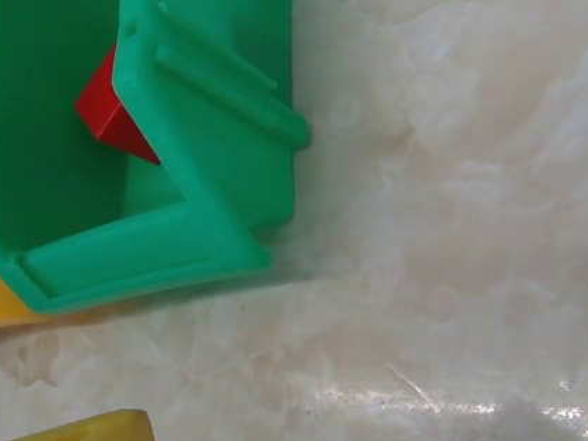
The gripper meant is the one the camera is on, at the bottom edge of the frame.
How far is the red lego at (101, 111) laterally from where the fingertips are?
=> 113 mm left.
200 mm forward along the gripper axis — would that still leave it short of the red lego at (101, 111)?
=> No.
